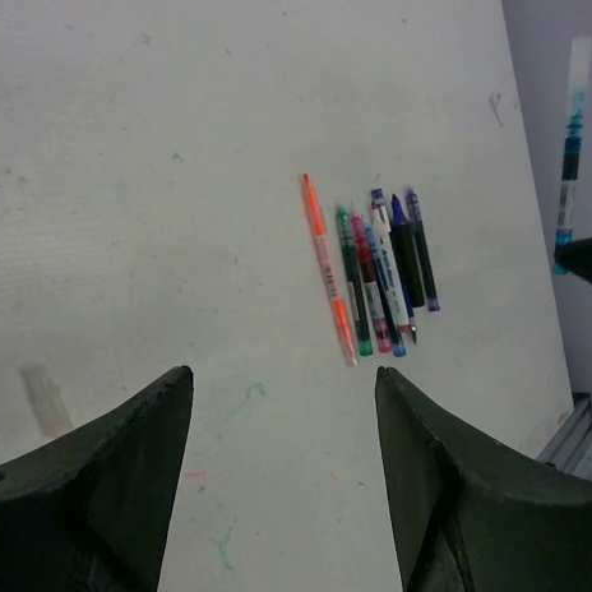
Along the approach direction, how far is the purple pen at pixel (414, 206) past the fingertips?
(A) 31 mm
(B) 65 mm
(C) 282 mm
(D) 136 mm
(C)
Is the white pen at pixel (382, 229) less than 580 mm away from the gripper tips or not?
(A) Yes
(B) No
(A)
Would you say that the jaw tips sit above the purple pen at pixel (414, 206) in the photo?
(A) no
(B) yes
(A)
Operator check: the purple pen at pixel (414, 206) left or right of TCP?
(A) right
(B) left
(A)
